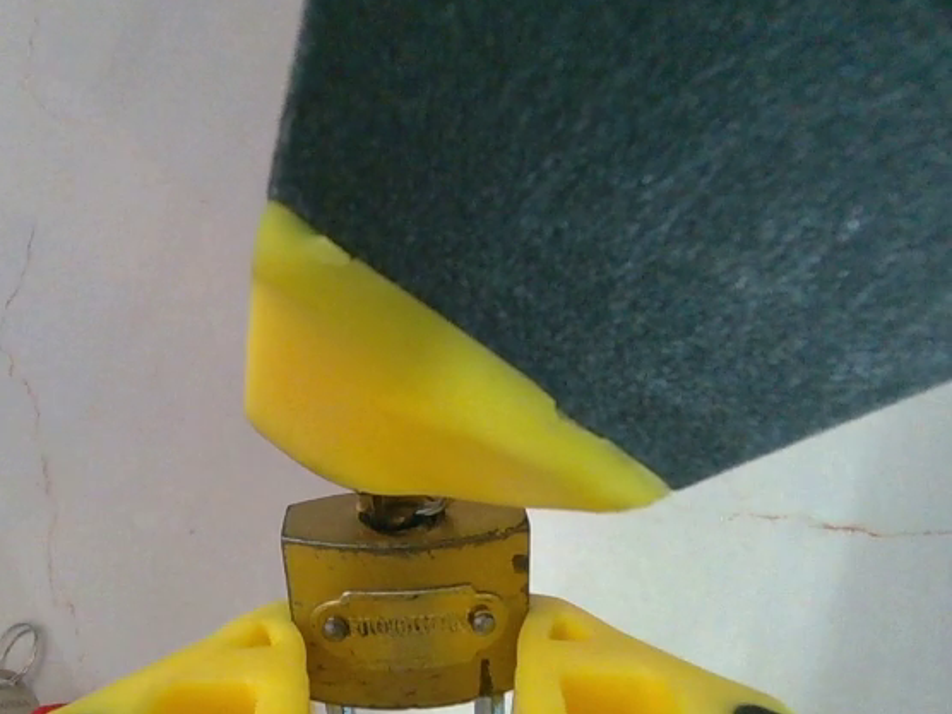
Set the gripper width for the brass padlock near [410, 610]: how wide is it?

1.2 inches

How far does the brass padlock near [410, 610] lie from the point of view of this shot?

3.2 inches

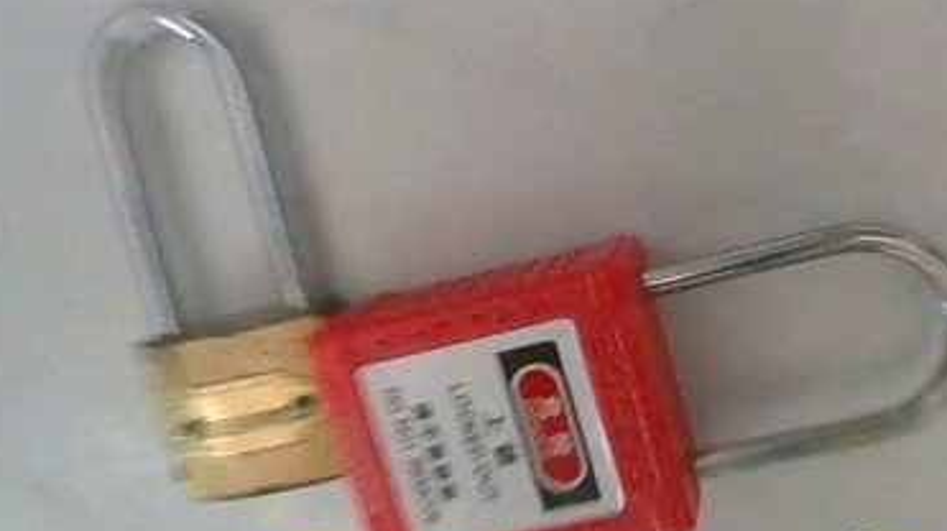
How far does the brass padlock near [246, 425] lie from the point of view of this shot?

5.8 inches

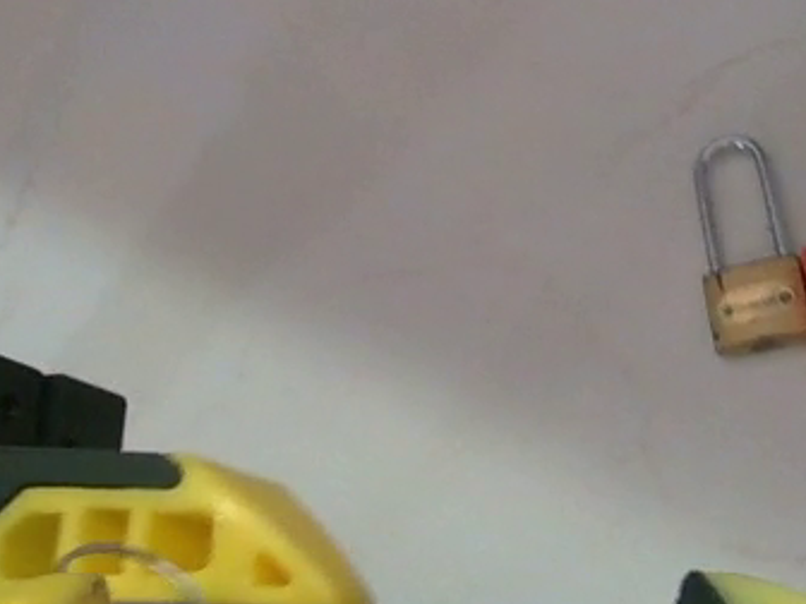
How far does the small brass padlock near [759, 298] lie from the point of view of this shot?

11.2 inches

